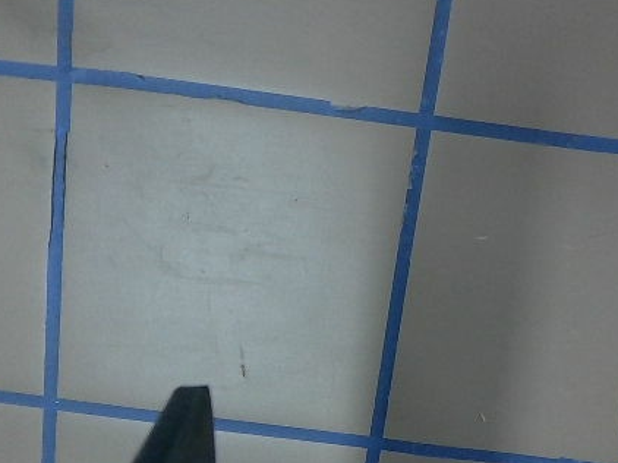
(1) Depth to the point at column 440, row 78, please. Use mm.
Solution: 443 mm
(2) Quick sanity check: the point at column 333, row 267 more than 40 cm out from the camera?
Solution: yes
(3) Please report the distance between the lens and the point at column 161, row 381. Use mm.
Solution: 507 mm
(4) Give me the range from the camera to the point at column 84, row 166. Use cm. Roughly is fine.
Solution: 48 cm
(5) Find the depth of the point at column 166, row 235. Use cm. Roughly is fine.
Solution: 48 cm
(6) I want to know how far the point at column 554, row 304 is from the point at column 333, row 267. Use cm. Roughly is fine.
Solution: 16 cm
